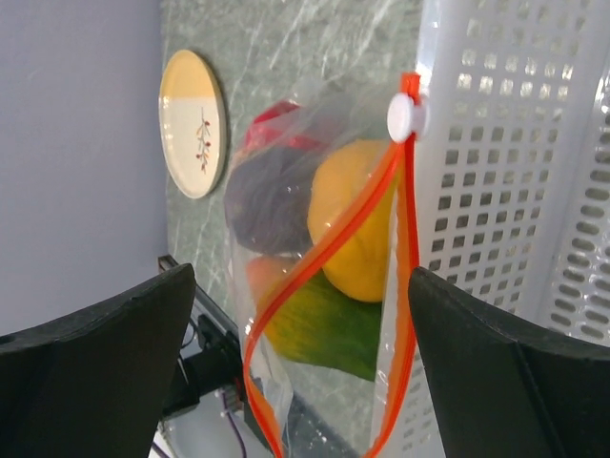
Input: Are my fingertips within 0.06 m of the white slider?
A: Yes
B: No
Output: B
